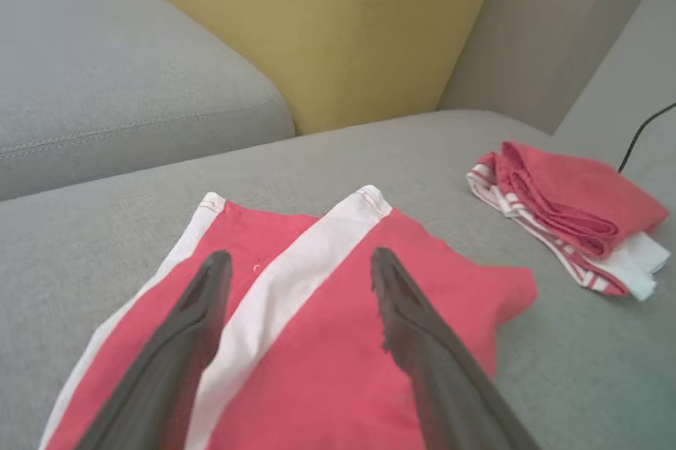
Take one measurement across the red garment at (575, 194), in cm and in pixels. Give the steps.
True size ≈ 13.3 cm
Endpoints: (503, 143), (630, 234)
Size in pixels = √((630 - 503)² + (234 - 143)²) = 156 px
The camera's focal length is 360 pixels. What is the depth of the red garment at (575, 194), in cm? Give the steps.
Distance = focal length · true size / size in pixels = 360 · 13.3 / 156 = 30.7 cm
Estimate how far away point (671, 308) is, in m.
0.291
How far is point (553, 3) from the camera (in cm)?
54.3
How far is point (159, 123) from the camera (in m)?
0.457
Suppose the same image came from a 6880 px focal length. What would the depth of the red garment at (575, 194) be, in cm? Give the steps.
Distance = focal length · true size / size in pixels = 6880 · 13.3 / 156 = 586.6 cm
